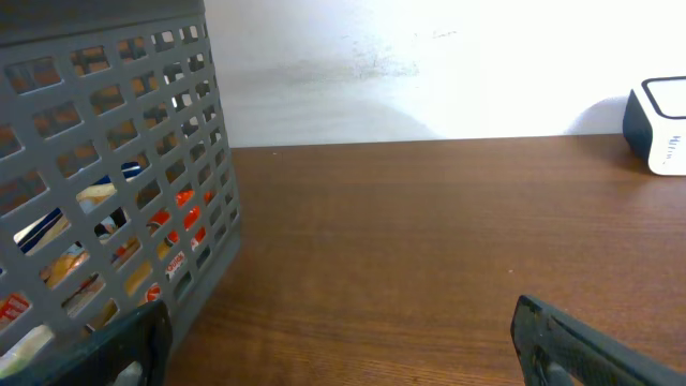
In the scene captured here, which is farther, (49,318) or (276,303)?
(276,303)

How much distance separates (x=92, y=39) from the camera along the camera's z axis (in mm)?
194

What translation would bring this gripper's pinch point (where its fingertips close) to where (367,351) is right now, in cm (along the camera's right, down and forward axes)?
(1.9, 9.2, 18.2)

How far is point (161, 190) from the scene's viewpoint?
26.3 centimetres

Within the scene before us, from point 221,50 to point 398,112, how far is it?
1.116ft

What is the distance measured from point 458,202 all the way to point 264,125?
42.1 centimetres

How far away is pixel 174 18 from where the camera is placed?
0.264m

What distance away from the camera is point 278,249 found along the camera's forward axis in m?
0.408

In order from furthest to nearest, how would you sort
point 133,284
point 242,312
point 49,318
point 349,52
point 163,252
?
point 349,52, point 242,312, point 163,252, point 133,284, point 49,318

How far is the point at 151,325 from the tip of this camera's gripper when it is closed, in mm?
48

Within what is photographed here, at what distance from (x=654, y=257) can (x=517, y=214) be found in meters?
0.124

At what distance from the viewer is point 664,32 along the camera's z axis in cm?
45.8

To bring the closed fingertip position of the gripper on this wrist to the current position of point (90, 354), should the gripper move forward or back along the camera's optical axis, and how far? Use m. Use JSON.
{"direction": "back", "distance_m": 0.028}

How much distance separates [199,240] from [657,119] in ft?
1.736

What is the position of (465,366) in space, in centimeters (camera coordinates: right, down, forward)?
(9.0, 12.7, 25.5)

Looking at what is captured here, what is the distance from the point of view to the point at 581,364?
6.8 centimetres

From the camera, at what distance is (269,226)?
45.1cm

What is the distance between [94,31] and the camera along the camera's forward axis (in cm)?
19.5

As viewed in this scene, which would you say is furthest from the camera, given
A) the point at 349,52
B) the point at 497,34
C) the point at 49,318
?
the point at 349,52

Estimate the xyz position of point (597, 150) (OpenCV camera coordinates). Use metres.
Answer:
(0.366, -0.063, 0.498)

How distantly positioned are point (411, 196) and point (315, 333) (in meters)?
0.232

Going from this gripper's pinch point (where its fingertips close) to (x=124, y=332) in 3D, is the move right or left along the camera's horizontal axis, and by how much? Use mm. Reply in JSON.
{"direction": "left", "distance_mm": 48}

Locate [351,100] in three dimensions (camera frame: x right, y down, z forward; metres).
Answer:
(0.012, -0.167, 0.619)

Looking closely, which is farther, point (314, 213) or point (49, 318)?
point (314, 213)

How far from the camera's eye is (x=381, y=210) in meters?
0.447

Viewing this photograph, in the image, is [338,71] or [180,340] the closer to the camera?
[180,340]

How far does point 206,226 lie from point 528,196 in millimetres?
371
